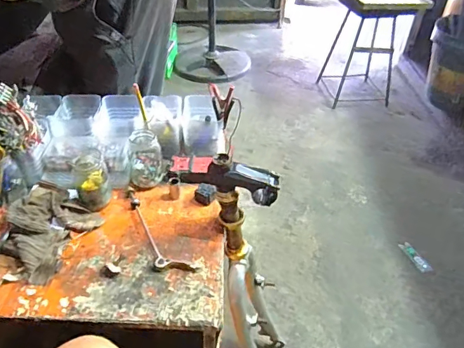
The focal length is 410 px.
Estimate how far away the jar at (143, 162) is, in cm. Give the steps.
Edge pixels: (143, 128), (147, 189)
Physical size ≈ 11.9 cm
Size in pixels = sqrt((147 - 143)^2 + (189 - 128)^2) = 61 px
Depth = focal length * physical size / size in pixels = 410 * 11.9 / 61 = 80.0 cm
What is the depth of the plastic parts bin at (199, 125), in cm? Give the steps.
Edge pixels: (201, 95), (201, 156)
Physical size ≈ 13.2 cm
Size in pixels = 156 - 95 = 61 px
Depth = focal length * physical size / size in pixels = 410 * 13.2 / 61 = 88.7 cm
